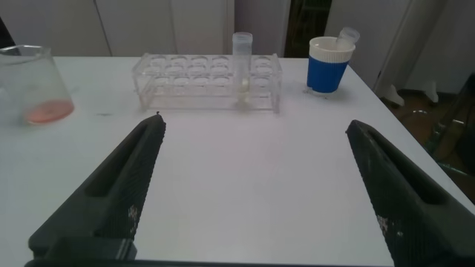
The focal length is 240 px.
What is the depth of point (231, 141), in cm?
35.7
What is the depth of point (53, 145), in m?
0.350
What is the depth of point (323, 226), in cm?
25.4
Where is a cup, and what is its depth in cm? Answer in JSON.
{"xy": [32, 82], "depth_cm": 34.7}
